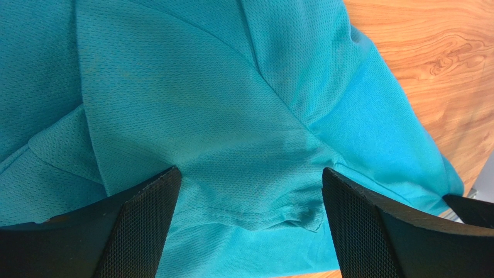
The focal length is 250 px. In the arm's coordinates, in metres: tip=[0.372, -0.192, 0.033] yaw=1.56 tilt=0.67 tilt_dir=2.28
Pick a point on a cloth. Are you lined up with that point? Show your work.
Cloth: at (232, 116)
Going straight down, the gripper lands at: (237, 162)
Offset right in the image ~ -0.003 m
Offset up in the image ~ 0.031 m
Image right, in the arm's axes = (cos(yaw), sin(yaw)) = (cos(1.56), sin(1.56)) = (0.011, 1.000)
Image up, in the arm's axes = (-sin(yaw), cos(yaw)) = (-1.000, 0.011)
Move = offset right * image right + offset up * image up = -0.003 * (0.011, 1.000) + 0.031 * (-1.000, 0.011) = (-0.031, -0.003) m
Target = tip + move = (0.372, -0.192) + (-0.031, -0.003) = (0.341, -0.195) m
Length of the move = sqrt((-0.031)**2 + (-0.003)**2) = 0.031 m
Lined up (within 0.02 m)? 0.031 >= 0.02, so no
